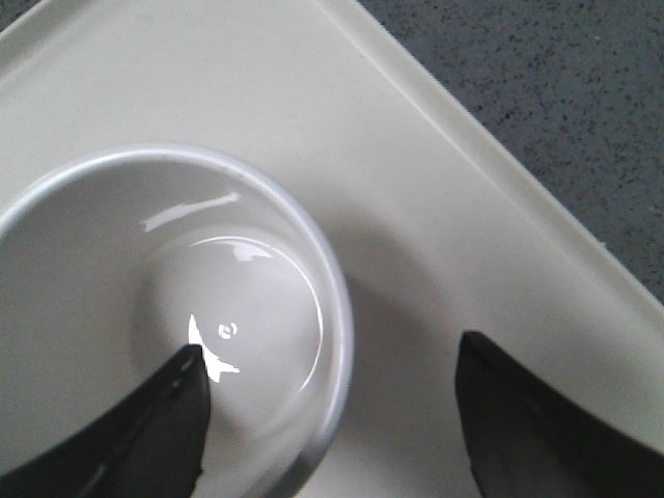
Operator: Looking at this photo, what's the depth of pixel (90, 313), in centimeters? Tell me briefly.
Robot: From the lens, pixel (90, 313) is about 17.8 centimeters away.
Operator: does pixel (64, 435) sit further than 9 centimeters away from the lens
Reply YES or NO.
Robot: YES
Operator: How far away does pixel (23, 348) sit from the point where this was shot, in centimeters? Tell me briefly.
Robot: The range from the camera to pixel (23, 348) is 15.4 centimeters.
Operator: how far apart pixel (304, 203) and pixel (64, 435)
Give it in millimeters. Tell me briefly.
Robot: The distance separating pixel (304, 203) and pixel (64, 435) is roughly 116 millimeters.
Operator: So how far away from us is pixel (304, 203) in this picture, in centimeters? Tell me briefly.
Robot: The camera sees pixel (304, 203) at a depth of 20.9 centimeters.
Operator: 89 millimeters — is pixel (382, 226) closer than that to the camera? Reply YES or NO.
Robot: NO
